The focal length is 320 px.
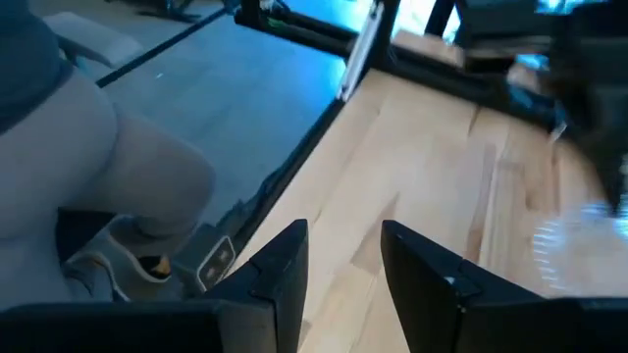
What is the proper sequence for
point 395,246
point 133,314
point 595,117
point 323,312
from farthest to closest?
point 323,312
point 595,117
point 395,246
point 133,314

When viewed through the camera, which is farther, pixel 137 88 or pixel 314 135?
pixel 137 88

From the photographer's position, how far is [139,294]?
1007mm

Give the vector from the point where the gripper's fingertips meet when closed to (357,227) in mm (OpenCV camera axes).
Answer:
(31, 38, 247)

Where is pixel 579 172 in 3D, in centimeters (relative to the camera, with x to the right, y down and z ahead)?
(36.6, -0.7, 44.6)

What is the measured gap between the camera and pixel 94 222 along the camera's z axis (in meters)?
0.752

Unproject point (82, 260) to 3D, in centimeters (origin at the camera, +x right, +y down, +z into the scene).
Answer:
(-64.5, 22.6, 85.5)

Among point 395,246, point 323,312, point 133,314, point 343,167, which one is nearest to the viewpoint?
point 133,314

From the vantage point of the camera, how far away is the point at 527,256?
352 mm

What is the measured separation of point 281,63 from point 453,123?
5.627ft

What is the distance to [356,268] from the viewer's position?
325mm

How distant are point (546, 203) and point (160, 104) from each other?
1.757 meters

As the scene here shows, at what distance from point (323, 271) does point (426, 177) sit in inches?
7.40

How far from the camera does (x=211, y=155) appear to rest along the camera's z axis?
1.481 m

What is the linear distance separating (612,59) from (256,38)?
230.7 cm

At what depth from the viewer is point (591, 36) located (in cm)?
13.9

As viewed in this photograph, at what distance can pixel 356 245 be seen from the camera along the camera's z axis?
34.2 cm

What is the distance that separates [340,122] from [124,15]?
2540mm

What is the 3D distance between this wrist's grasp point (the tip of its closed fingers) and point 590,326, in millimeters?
76

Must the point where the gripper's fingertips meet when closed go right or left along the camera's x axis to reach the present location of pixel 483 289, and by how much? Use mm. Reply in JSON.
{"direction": "right", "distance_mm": 20}

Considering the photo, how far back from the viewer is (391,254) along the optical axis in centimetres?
9.3

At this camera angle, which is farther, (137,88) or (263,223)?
(137,88)

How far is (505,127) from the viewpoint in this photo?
493 millimetres

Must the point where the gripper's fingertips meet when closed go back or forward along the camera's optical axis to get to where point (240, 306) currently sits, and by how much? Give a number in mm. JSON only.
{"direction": "back", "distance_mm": 69}

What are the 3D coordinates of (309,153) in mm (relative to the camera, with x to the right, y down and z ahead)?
(-14, -31, 421)

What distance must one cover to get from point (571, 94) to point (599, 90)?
0.053 ft

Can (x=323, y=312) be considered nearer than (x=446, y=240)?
Yes
